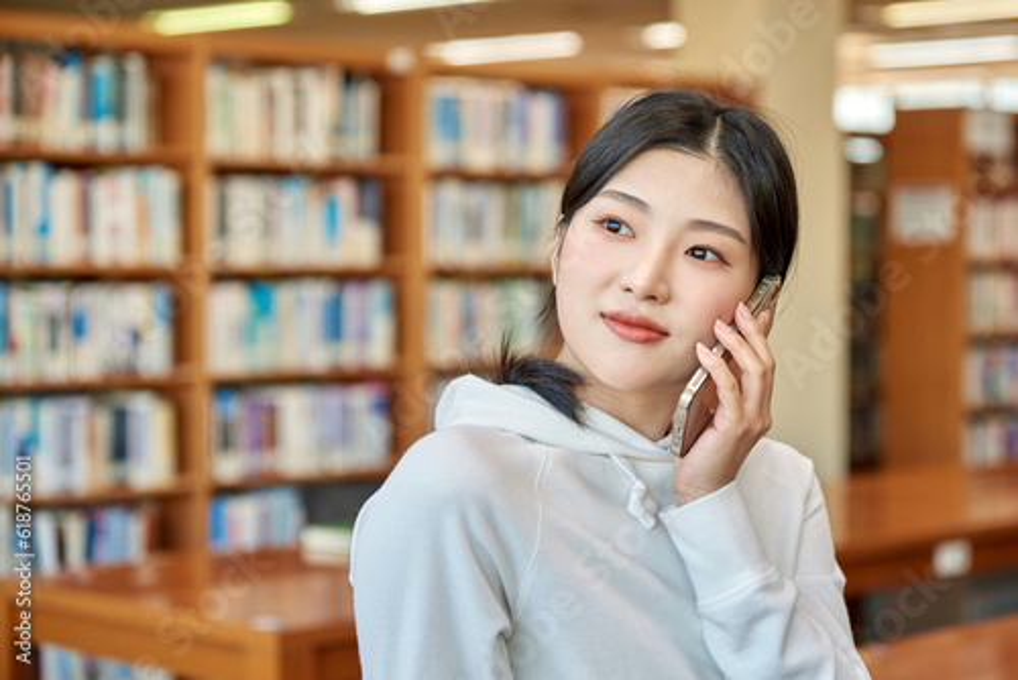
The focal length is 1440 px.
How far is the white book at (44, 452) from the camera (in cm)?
456.2
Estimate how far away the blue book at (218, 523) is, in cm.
488.3
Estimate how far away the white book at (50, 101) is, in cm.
458.6
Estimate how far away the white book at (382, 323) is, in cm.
523.4
